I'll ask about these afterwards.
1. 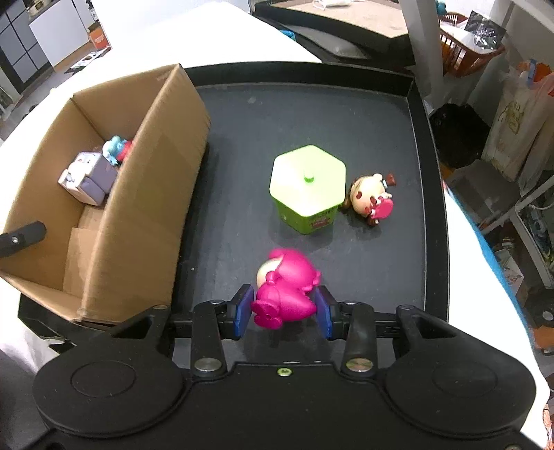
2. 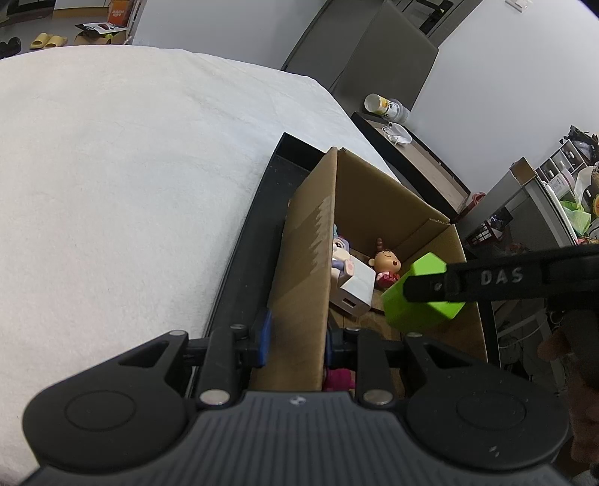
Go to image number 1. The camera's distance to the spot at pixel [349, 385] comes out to 0.050 m.
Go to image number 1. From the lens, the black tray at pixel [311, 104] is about 0.270 m away.
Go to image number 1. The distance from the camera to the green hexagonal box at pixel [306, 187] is 0.180 m.
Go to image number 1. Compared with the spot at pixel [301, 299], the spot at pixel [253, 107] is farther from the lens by 0.145 m.
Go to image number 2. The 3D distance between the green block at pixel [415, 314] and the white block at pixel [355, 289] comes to 0.060 m.
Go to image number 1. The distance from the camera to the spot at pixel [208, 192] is 0.239 m.
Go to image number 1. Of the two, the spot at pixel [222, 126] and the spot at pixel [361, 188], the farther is the spot at pixel [222, 126].
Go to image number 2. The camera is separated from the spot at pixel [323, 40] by 1.200 m.
